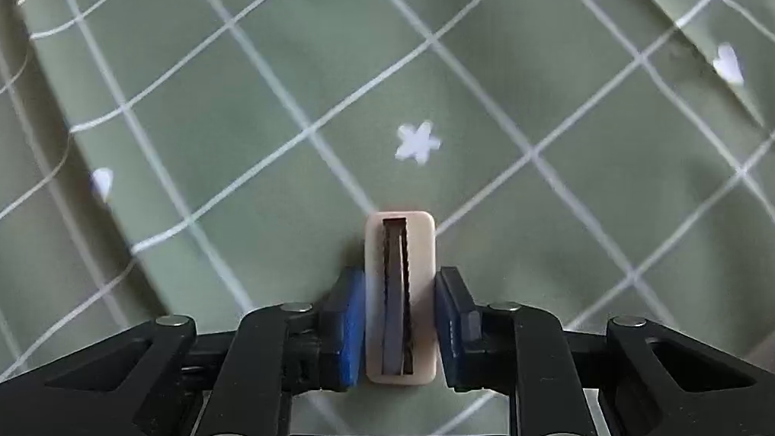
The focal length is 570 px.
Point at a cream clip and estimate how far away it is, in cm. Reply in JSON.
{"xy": [399, 306], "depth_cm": 14.1}
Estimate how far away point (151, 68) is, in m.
0.187
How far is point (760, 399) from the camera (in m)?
0.060
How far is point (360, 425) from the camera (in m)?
0.152
